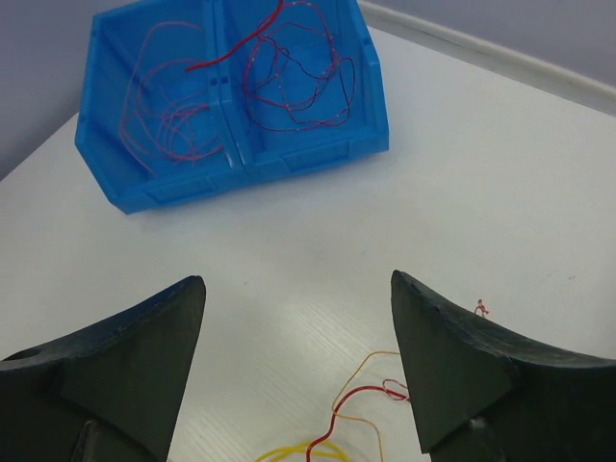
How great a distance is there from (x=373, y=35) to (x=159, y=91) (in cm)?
30.8

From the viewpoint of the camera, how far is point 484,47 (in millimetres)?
480

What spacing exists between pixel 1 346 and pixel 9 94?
0.328 meters

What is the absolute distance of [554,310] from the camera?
0.333m

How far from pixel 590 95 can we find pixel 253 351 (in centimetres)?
46.5

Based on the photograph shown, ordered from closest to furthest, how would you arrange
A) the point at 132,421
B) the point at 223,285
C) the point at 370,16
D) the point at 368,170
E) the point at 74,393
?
the point at 74,393 < the point at 132,421 < the point at 223,285 < the point at 368,170 < the point at 370,16

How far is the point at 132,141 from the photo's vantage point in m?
0.455

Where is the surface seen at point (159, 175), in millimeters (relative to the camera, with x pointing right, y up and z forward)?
(-187, 72, 470)

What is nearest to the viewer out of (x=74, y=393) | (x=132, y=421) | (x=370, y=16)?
(x=74, y=393)

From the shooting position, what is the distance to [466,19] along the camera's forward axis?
47.9 centimetres

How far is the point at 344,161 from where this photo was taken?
40.5 centimetres

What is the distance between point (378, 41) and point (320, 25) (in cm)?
8.3

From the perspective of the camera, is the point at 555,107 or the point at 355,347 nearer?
the point at 355,347

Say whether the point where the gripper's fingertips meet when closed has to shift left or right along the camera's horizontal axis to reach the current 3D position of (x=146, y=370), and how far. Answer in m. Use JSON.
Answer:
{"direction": "left", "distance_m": 0.036}

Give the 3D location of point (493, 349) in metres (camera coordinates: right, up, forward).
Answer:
(0.036, -0.023, 0.074)

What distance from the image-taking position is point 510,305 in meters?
0.341

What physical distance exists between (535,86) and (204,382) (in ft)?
1.623

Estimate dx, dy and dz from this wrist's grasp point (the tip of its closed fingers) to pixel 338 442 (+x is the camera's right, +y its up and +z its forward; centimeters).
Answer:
(2.9, -15.7, 16.9)

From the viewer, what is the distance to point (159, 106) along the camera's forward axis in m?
0.524

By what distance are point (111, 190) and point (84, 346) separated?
364 millimetres

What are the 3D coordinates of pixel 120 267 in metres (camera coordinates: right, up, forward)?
(-0.215, -0.038, 0.431)

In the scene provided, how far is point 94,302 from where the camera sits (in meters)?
0.417

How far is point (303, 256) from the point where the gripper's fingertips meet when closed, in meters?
0.248

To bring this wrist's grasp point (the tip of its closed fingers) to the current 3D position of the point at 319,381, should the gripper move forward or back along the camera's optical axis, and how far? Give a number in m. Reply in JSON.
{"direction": "forward", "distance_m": 0.193}

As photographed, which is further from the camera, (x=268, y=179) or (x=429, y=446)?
(x=268, y=179)

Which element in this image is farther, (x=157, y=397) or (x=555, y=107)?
(x=555, y=107)

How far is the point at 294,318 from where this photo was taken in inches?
14.61
